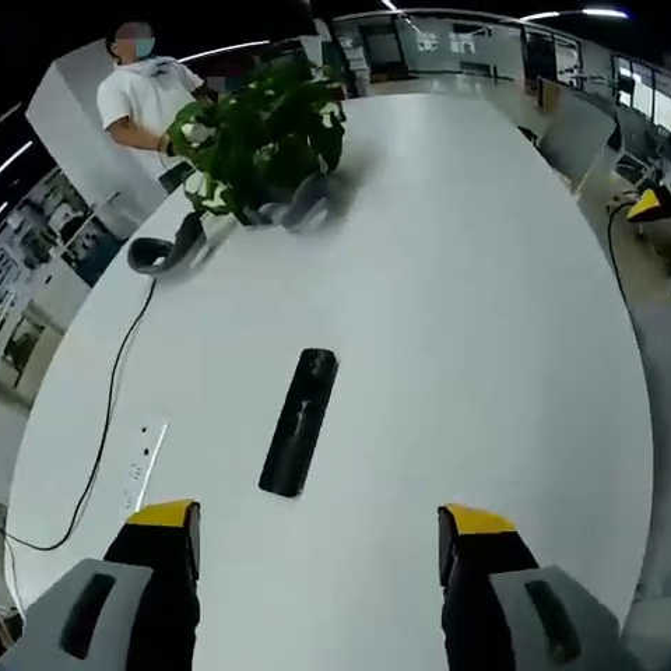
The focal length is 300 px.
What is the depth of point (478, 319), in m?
0.28
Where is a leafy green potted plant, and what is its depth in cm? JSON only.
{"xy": [273, 133], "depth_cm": 36.8}
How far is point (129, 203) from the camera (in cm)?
194.7
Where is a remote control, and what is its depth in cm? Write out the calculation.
Position in the image: (299, 422)
Edges: (280, 415), (320, 428)
Apparent size = √((320 - 280)² + (428 - 415)²) = 42 px
Real size ≈ 4.1 cm
Depth = focal length · real size / apparent size = 300 · 4.1 / 42 = 29.3 cm
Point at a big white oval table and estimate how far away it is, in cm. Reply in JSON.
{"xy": [462, 306], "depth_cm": 29.5}
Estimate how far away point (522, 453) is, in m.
0.21
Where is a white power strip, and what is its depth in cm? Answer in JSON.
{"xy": [144, 466], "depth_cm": 30.7}
